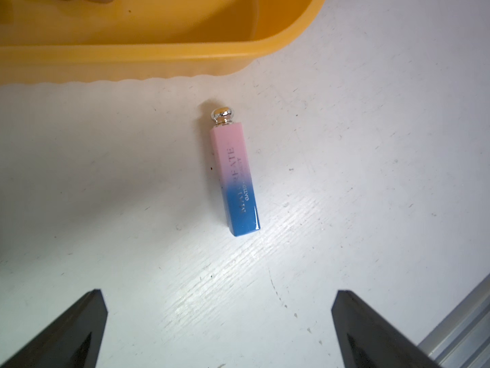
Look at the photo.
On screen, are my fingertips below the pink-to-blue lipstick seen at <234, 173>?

Yes.

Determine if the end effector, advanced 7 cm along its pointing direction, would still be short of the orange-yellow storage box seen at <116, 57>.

No.

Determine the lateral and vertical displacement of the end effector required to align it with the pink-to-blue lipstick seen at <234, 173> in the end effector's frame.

0.5 cm right, then 2.1 cm up.

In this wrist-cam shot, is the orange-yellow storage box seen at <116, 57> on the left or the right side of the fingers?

Left.

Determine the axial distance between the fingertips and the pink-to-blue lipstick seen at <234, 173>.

~7.1 cm.

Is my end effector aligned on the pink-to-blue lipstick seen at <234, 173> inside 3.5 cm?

Yes.

